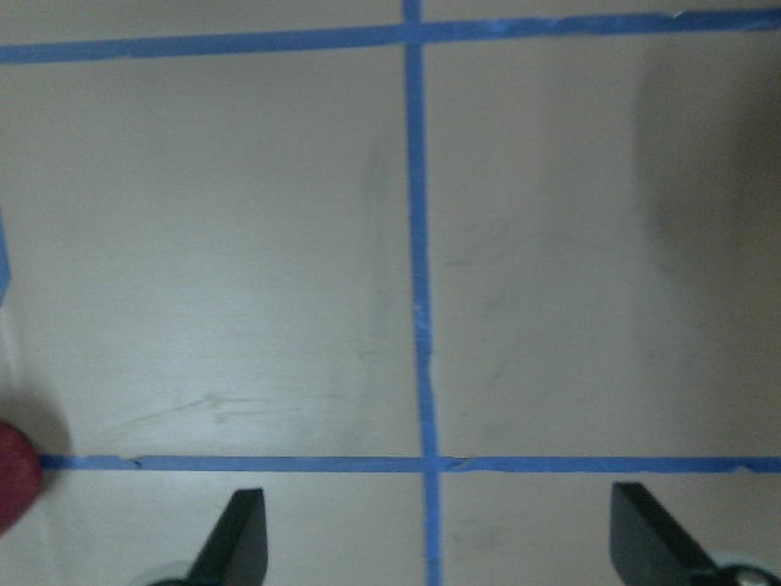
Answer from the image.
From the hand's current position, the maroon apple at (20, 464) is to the left.
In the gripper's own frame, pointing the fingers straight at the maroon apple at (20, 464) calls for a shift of 0.236 m to the left and 0.065 m down.
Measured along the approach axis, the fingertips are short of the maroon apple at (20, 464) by 0.171 m.
